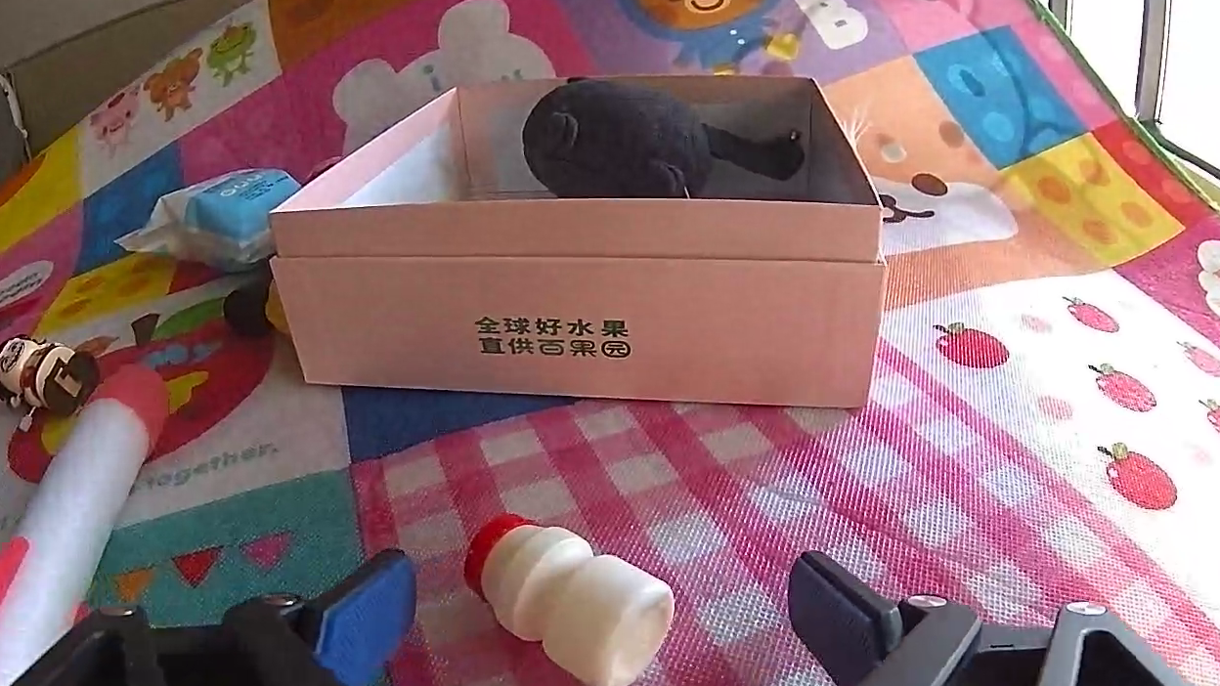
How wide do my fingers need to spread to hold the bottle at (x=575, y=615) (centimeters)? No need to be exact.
Approximately 2 cm
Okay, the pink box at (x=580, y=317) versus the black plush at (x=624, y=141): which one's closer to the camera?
The pink box
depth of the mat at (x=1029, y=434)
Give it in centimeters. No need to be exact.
Approximately 20 cm
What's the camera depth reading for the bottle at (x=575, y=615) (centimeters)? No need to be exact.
Approximately 14 cm
